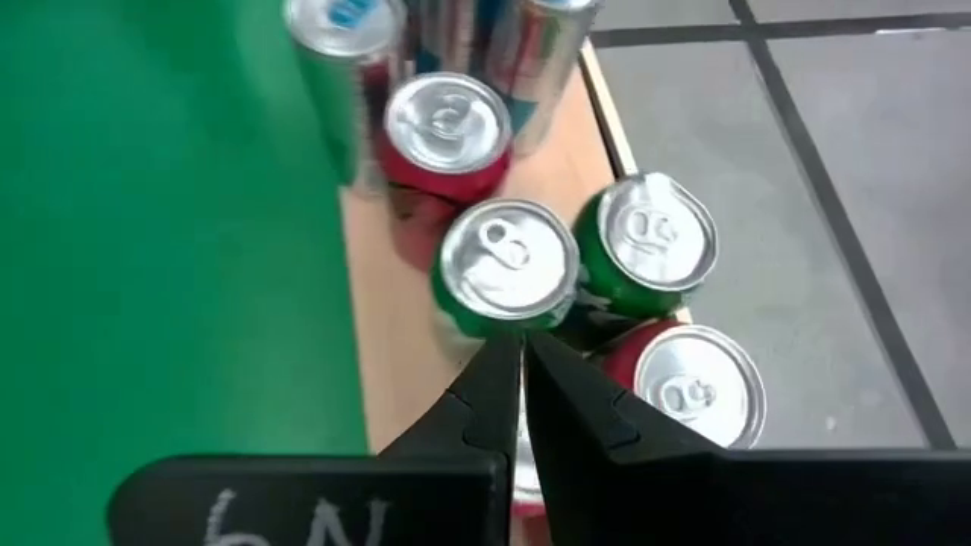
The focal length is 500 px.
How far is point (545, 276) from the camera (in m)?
0.200
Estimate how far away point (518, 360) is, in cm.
8.8
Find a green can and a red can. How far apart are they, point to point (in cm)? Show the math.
Green can: pixel (645, 234), depth ≈ 21.1 cm
Red can: pixel (678, 363), depth ≈ 19.7 cm
Offset across the image ≈ 5.3 cm
Depth offset = 21.1 - 19.7 = 1.4 cm
Total distance = √(offset across the image² + depth offset²) = √(5.3² + 1.4²) = 5.5 cm
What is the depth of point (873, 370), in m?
1.257
